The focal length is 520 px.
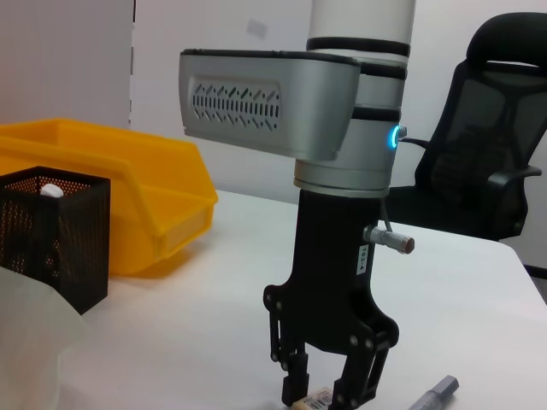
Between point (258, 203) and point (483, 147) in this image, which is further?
point (483, 147)

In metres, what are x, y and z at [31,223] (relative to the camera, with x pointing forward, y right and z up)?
(0.388, -0.174, -0.012)

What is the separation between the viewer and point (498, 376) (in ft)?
1.39

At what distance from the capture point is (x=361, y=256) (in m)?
0.27

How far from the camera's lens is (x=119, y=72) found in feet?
2.68

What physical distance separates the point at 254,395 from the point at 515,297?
0.36 meters

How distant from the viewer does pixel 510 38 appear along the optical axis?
1946 millimetres

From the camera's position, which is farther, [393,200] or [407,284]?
[393,200]

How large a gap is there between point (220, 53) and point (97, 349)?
10.12 inches

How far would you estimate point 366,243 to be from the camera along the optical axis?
0.27 metres

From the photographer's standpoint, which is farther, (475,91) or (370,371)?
(475,91)

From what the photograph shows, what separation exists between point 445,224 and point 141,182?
1.43m

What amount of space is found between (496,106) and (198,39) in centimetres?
161.7

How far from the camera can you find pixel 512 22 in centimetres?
194.5

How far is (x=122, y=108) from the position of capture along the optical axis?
2.775 feet

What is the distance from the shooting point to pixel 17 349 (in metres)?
0.34

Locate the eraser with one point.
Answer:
(315, 400)

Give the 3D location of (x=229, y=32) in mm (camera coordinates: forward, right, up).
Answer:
(810, -59, 272)
